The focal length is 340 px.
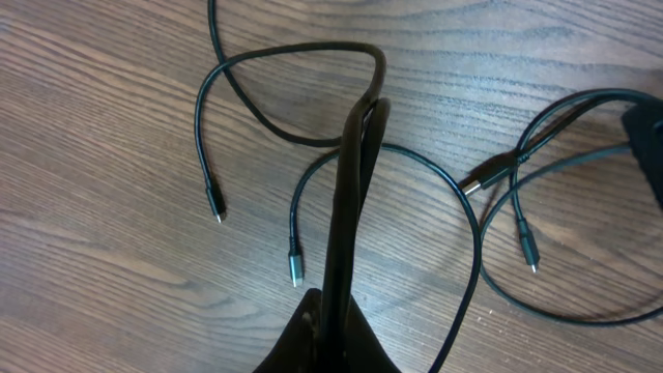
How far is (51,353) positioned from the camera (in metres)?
0.34

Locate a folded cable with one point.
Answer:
(323, 142)

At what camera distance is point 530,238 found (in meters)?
0.24

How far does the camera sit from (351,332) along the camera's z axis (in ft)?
0.22

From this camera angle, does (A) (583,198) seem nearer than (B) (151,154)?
Yes

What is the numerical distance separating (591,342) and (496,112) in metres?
0.20

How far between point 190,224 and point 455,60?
23.9cm

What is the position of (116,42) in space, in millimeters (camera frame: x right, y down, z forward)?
(-163, -109, 250)

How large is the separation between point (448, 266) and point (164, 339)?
0.27m

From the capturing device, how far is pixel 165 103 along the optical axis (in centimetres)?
25.7

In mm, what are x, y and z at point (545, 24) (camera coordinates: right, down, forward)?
(136, -104, 212)

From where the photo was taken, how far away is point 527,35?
215 mm

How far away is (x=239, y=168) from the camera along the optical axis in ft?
0.86

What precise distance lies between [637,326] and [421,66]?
257 mm

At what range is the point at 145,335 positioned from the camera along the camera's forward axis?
318 mm

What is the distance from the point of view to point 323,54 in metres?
0.23

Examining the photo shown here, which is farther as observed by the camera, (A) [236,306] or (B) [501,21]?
(A) [236,306]
